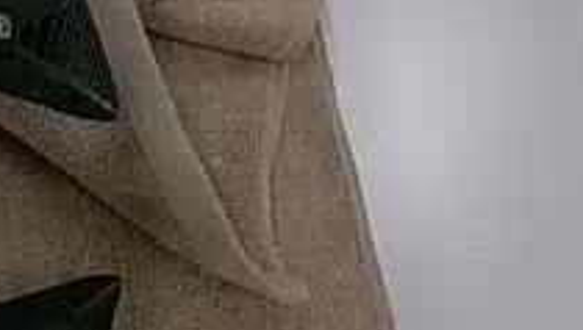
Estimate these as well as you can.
1. Pixel (156,270) closer than pixel (528,40)?
yes
2. Report the depth value at pixel (190,184).
8.3 inches
3. How far does the camera sit from pixel (426,65)?
13.5 inches
